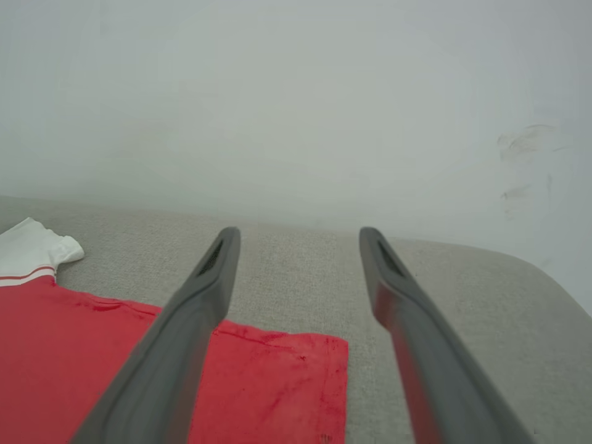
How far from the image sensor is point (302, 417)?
0.653 feet

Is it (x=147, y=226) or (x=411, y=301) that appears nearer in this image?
(x=411, y=301)

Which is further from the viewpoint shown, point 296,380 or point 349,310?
point 349,310

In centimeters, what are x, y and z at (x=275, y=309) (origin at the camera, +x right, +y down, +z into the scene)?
(-1.9, 8.1, 27.8)

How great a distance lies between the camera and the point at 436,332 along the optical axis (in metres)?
0.068

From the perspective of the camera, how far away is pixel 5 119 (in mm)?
623

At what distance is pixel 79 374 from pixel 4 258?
0.672 ft

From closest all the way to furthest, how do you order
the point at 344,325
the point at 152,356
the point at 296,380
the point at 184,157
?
the point at 152,356 < the point at 296,380 < the point at 344,325 < the point at 184,157

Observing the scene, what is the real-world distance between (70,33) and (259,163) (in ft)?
1.332

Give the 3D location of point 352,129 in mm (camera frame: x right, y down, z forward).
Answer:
(98, -162, 522)

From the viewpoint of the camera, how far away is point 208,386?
8.34 inches

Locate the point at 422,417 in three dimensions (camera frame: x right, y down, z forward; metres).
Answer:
(0.026, 0.040, 0.061)

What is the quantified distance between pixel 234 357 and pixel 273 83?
0.435m

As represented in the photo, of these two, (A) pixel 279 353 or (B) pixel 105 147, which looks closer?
(A) pixel 279 353

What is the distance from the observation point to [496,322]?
0.289m

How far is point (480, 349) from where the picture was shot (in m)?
0.258

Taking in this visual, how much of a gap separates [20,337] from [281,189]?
440 mm

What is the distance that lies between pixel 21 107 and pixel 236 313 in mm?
696

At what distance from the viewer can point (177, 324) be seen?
70 millimetres

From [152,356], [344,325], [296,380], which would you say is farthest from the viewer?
[344,325]

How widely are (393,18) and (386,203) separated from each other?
302mm

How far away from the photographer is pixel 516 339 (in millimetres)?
273

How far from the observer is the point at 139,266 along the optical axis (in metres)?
0.321
